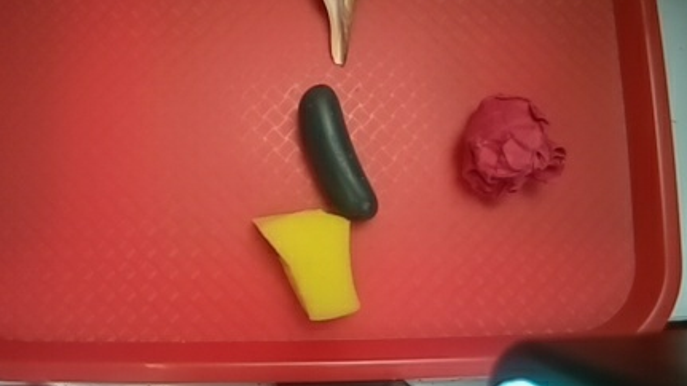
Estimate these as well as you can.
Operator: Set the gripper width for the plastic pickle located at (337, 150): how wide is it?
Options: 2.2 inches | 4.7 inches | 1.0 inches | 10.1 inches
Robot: 1.0 inches
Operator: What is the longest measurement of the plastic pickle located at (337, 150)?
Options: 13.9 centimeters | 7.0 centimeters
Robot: 7.0 centimeters
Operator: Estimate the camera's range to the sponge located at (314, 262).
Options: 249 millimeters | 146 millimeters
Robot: 249 millimeters
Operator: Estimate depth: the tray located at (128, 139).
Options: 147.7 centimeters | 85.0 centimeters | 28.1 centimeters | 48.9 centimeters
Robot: 28.1 centimeters
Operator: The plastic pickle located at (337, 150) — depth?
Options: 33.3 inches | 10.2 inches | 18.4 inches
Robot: 10.2 inches
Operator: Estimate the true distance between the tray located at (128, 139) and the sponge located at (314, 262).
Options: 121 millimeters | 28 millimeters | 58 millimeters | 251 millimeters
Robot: 121 millimeters
